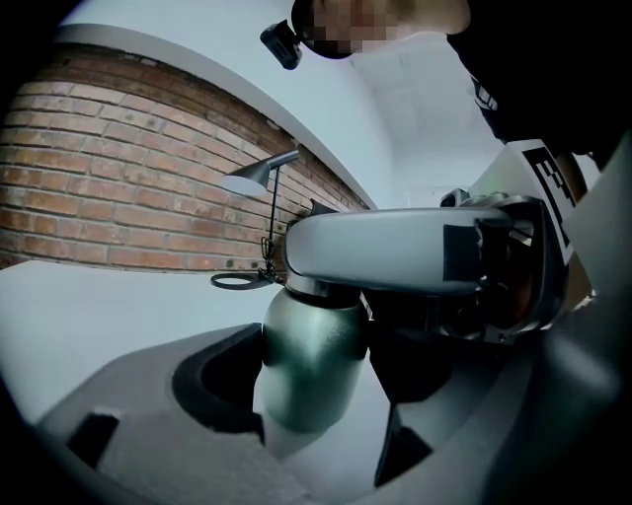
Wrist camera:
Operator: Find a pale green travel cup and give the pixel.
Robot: column 311, row 371
